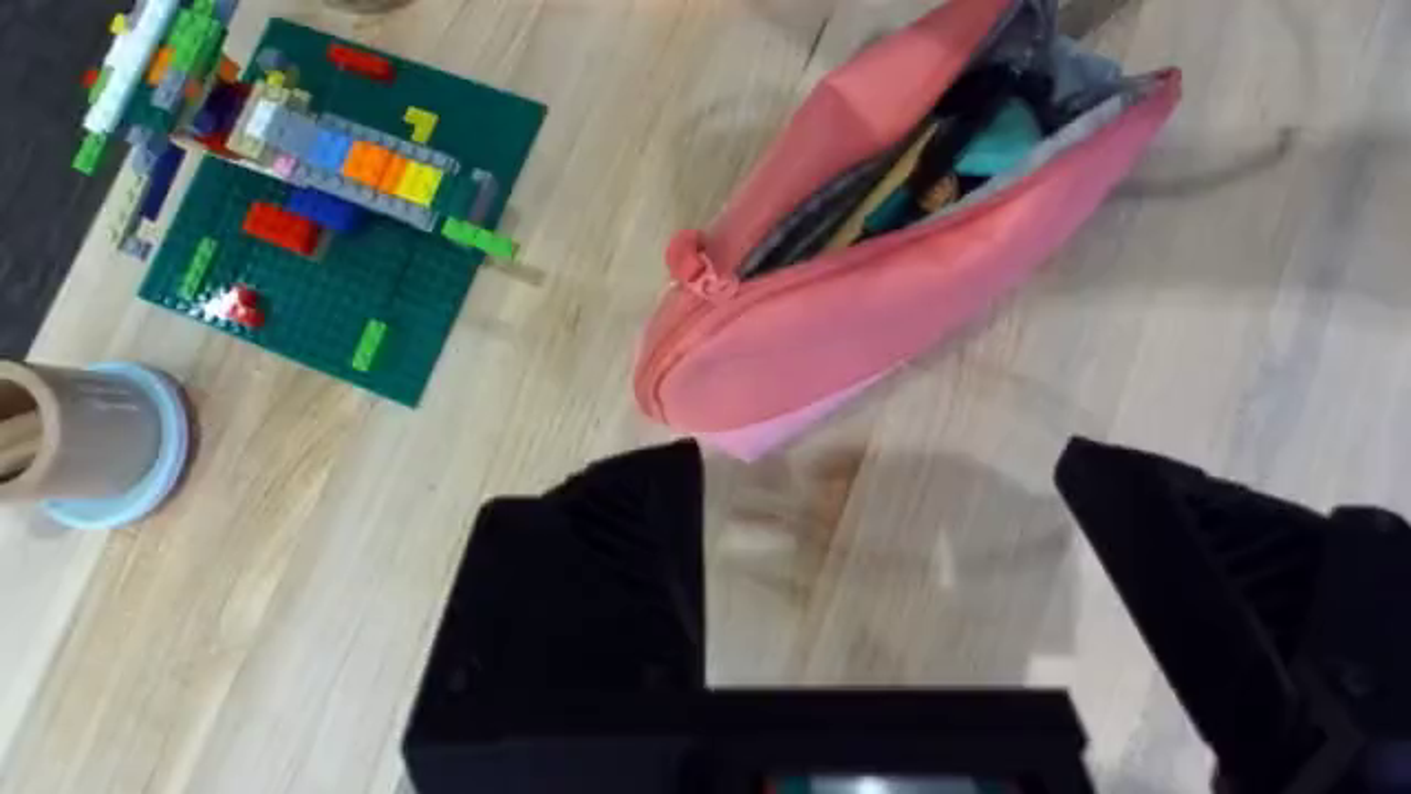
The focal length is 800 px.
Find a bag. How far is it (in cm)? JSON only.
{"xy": [785, 323], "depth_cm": 27.9}
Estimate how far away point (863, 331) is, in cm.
29.0
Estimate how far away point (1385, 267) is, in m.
0.338
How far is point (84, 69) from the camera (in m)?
1.453
